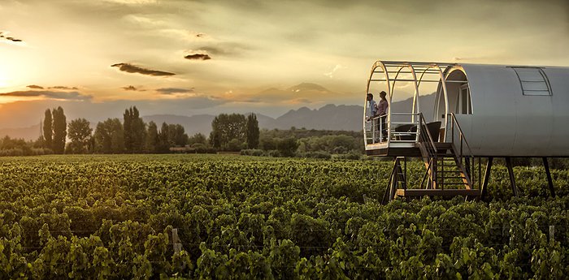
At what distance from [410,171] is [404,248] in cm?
2927

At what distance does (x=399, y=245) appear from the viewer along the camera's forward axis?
13500mm

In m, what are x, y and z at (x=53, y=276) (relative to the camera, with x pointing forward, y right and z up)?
(12.93, -4.70, -2.78)

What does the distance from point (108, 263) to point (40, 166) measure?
49867 millimetres

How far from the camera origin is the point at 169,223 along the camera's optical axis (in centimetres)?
1670

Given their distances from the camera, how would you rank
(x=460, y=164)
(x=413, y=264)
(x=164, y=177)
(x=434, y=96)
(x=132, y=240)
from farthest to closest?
(x=164, y=177) > (x=434, y=96) > (x=460, y=164) > (x=132, y=240) > (x=413, y=264)

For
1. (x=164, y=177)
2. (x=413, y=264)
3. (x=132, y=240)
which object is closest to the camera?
(x=413, y=264)

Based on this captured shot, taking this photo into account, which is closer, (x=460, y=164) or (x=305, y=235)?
(x=305, y=235)

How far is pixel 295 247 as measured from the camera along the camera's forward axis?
39.9 ft

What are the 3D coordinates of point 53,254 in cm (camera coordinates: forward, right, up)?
(1303, -474, -235)

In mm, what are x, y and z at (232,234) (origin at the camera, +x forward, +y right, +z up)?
(13891, -1146, -2061)

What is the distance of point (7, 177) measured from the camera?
130 feet

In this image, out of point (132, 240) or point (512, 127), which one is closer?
point (132, 240)

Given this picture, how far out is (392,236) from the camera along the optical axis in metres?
15.3

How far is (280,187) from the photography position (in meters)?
30.1

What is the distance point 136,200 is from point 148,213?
4618mm

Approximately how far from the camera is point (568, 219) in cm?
1662

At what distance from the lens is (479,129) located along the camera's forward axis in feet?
72.4

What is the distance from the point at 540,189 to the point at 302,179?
1224cm

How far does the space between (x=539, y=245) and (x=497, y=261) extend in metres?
2.66

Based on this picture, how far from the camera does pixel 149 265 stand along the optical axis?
1211 centimetres

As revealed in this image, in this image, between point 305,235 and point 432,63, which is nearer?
point 305,235

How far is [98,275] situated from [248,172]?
30489 millimetres
